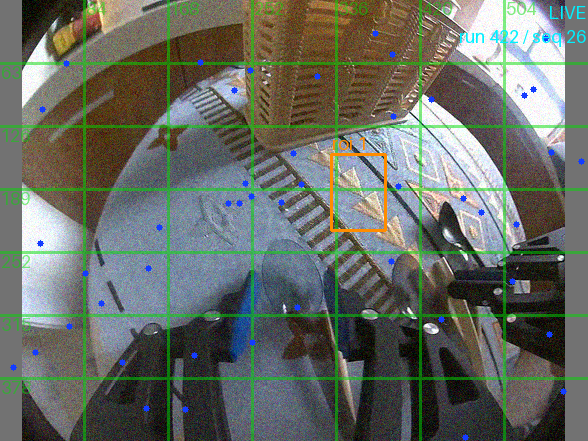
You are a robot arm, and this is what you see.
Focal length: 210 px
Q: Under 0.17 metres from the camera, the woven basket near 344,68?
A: Yes
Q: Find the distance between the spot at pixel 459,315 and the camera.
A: 0.134 metres
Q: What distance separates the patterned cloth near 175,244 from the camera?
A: 0.129 metres
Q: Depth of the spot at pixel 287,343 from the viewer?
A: 0.119 metres
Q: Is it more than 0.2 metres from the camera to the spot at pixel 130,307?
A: No
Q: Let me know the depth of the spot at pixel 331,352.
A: 0.119 metres
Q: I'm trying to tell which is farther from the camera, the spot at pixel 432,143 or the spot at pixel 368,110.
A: The spot at pixel 432,143
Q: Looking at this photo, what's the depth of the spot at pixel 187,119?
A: 0.166 metres
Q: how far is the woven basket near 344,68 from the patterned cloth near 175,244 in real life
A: 0.165 metres
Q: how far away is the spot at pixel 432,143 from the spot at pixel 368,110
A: 0.115 metres
